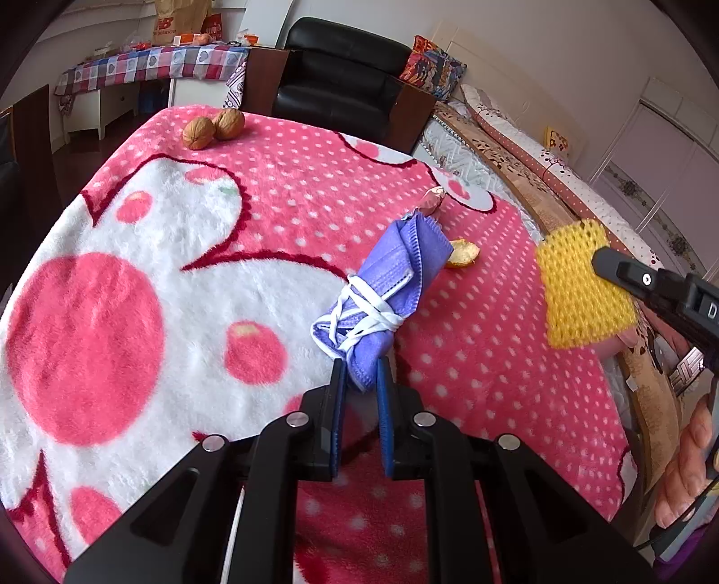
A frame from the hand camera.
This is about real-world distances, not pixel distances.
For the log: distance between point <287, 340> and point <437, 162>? ~48.0in
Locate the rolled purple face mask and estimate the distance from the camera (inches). <386, 288>, 5.0in
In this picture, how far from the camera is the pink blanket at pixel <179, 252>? ~5.3in
